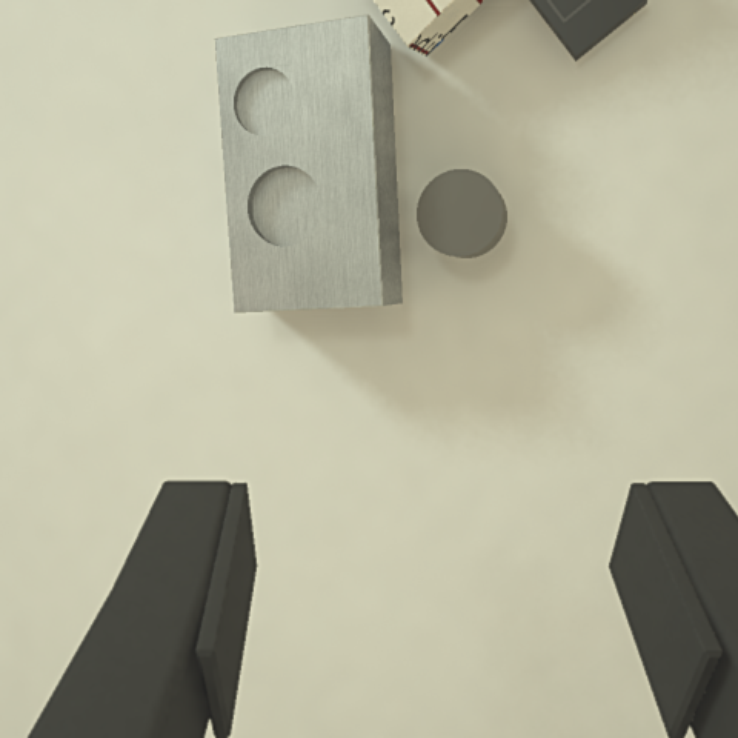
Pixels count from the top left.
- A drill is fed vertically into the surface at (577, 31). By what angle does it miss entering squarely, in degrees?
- 0°
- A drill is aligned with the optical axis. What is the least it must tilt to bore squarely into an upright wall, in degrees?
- 74°
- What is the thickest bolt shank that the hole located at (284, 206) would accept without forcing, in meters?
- 0.030 metres
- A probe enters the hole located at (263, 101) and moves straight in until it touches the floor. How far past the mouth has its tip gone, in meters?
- 0.003 metres
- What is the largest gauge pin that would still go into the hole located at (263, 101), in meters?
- 0.025 metres
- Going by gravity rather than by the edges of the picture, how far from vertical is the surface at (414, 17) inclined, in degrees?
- 79°
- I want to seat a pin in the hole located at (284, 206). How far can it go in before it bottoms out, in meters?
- 0.005 metres
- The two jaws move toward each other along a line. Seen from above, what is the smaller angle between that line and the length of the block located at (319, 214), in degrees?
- 87°
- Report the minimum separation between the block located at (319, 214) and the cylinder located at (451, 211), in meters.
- 0.012 metres
